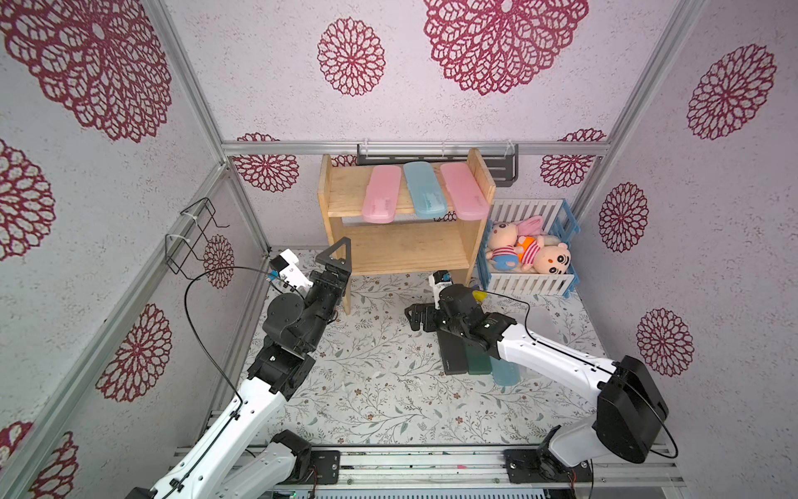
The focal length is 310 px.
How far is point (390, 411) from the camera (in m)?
0.846
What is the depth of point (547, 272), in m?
1.026
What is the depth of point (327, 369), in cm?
92.2
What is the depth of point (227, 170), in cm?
97.0
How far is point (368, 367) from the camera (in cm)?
92.1
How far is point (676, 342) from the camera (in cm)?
76.2
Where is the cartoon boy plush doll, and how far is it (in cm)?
(535, 257), 105.1 cm
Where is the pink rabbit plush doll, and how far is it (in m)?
(503, 254), 1.070 m
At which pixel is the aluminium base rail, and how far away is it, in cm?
(515, 472), 74.1 cm
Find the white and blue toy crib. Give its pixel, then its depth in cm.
(560, 226), 115.4 cm
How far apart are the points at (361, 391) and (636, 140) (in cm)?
106.1
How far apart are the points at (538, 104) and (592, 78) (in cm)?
14.0
